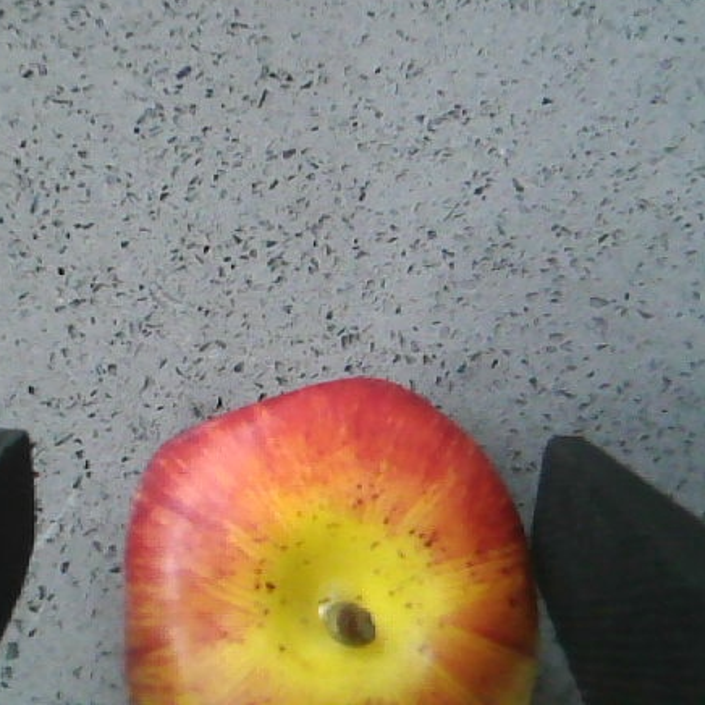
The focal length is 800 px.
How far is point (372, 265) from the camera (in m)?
0.204
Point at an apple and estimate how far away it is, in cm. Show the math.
Position in the image: (327, 552)
Opposite edges: (128, 541), (524, 541)
Apparent span = 524 − 128 = 396 px
Physical span ≈ 6.4 cm
Distance = focal length × physical span ÷ apparent span = 800 × 6.4 ÷ 396 = 12.9 cm
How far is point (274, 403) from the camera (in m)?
0.133
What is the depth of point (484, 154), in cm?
21.7
